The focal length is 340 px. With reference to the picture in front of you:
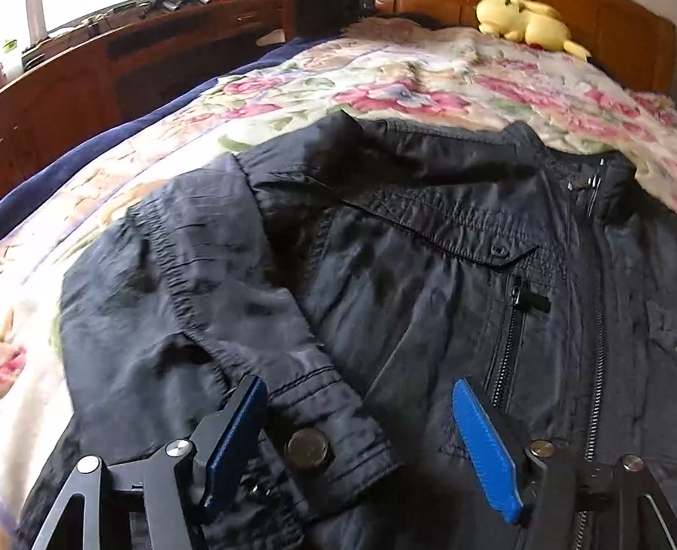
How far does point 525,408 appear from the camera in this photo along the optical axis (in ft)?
0.45

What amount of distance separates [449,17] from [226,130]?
1.31 metres

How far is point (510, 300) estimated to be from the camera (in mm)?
183

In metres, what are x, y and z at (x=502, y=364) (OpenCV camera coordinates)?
(0.084, 0.046, 0.156)

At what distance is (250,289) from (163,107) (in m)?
0.56

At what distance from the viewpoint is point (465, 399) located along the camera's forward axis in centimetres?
9.8

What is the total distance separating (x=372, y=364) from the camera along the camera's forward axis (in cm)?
15.7

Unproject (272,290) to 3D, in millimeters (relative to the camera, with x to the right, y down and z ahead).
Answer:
(-36, 8, 184)

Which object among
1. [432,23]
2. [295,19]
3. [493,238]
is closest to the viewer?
[493,238]

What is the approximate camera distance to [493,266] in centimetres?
19.9

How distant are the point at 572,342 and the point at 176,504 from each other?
0.659 feet

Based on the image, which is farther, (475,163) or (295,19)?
(295,19)

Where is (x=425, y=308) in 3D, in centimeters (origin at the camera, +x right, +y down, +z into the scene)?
(4.7, 1.8, 17.9)

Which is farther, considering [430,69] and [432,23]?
[432,23]

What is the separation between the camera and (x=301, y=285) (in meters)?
0.19

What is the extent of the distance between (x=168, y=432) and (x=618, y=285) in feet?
0.95

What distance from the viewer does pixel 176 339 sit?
0.507ft

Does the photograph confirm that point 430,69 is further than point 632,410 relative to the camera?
Yes

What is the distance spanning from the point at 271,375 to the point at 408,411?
6.3 centimetres

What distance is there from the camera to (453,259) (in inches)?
7.98

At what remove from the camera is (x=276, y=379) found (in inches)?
5.61

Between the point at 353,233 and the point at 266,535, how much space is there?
0.17 metres

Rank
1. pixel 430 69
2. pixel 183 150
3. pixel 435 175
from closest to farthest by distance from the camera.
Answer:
pixel 435 175 → pixel 183 150 → pixel 430 69
